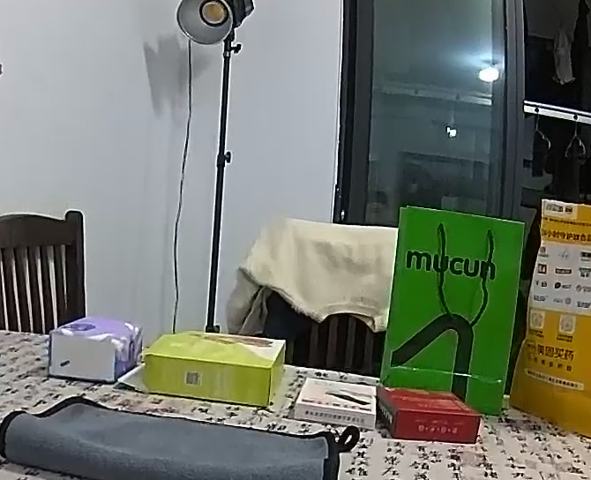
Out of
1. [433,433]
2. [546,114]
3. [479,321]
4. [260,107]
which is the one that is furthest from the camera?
[546,114]

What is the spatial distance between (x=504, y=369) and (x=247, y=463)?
489 millimetres

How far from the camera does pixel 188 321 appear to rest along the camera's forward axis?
7.111ft

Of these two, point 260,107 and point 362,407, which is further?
point 260,107

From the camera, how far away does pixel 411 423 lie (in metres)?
0.715

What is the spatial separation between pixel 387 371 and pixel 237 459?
40.3 cm

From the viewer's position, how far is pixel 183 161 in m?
2.192

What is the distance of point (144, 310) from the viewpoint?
6.831 ft

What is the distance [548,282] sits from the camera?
2.817 feet

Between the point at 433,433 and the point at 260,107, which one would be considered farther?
the point at 260,107

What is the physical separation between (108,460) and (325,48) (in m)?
2.056

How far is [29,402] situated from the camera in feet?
2.259

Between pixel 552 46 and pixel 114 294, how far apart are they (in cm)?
281.3

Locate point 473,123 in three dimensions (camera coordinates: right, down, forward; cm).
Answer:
(67.4, -45.5, 239.9)

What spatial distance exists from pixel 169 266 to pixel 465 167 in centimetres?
115.2

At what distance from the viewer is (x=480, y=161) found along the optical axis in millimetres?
2402

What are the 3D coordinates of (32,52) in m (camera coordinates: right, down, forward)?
(-0.578, -0.458, 1.392)

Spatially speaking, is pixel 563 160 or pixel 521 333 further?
pixel 563 160

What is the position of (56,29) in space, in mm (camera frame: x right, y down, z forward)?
(-558, -547, 1500)

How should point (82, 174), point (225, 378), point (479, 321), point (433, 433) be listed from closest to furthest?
point (433, 433)
point (225, 378)
point (479, 321)
point (82, 174)

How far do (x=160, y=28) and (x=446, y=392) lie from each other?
1.763 m

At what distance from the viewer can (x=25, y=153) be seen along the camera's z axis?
4.596ft

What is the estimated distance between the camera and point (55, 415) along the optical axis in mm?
603
